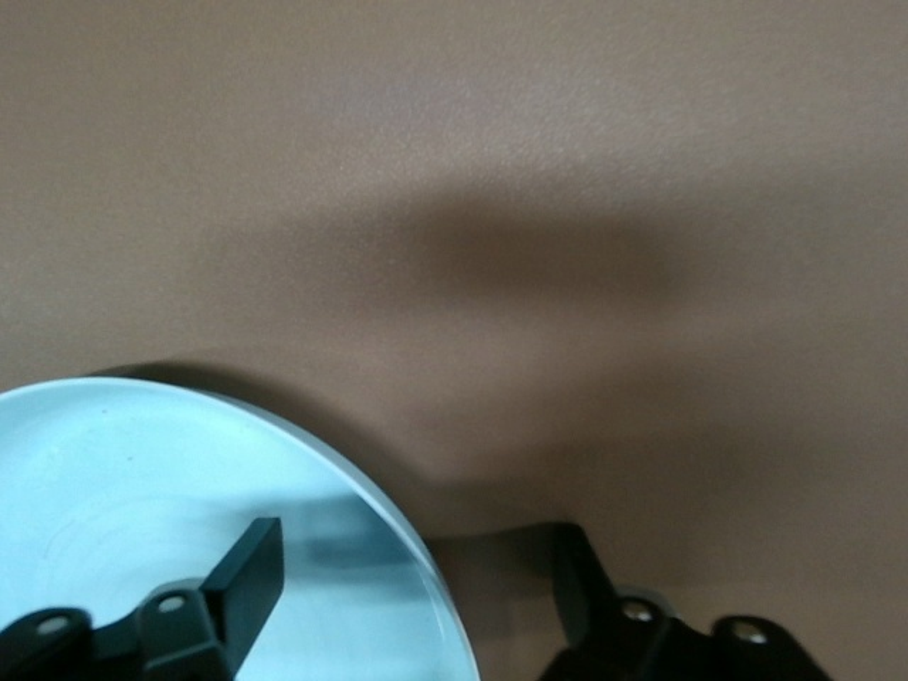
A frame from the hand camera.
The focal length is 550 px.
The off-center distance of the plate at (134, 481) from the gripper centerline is 8.3 centimeters left.
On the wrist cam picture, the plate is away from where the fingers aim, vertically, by 2.0 centimeters up.
